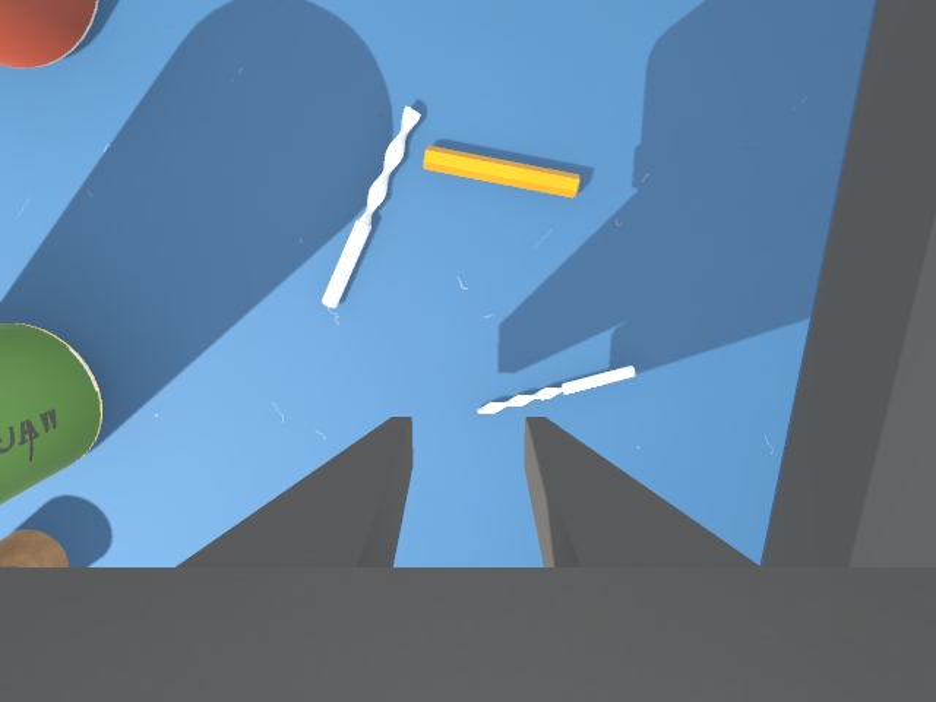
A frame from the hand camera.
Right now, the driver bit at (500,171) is 0.08 meters from the gripper tips.
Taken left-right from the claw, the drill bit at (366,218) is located 0.03 meters to the left.
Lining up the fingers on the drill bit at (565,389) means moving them 0.03 meters to the right and 0.01 meters up.
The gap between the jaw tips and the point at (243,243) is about 0.10 meters.
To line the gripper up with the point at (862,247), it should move 0.26 meters to the right and 0.04 meters up.
